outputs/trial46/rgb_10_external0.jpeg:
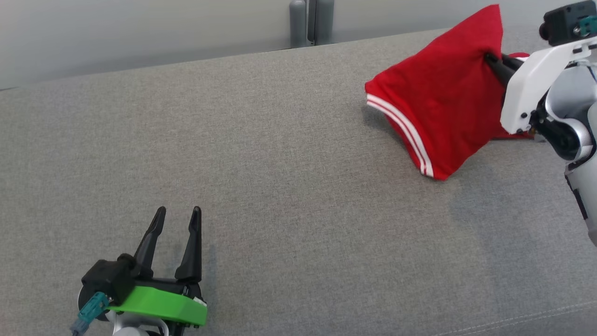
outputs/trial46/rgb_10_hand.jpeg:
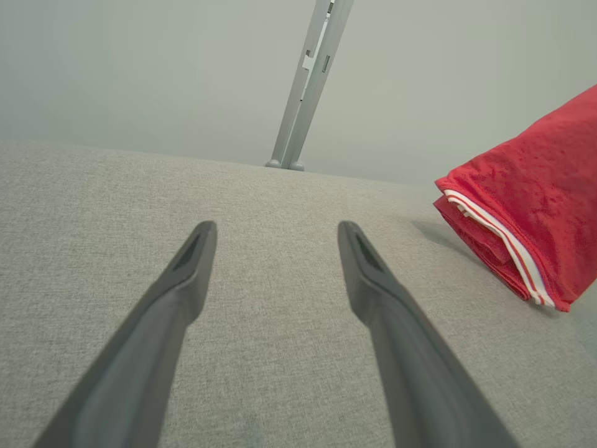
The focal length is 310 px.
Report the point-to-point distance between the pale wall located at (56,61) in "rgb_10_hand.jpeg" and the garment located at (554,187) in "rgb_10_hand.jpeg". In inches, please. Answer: Roughly 29.8 inches in a straight line.
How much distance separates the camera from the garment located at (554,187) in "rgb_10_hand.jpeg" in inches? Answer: The depth is 12.7 inches.
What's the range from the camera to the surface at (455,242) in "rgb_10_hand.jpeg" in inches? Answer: Somewhere near 15.4 inches.
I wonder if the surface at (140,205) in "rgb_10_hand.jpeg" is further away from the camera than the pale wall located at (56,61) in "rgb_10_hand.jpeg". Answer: No
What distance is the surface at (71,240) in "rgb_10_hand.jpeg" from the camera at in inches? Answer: It's about 8.0 inches away.
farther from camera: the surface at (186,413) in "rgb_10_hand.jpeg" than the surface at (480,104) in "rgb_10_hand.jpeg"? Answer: No
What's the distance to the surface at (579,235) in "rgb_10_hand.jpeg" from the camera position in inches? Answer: 12.6 inches, roughly.
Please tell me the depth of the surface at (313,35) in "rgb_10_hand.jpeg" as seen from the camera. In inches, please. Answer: 24.2 inches.
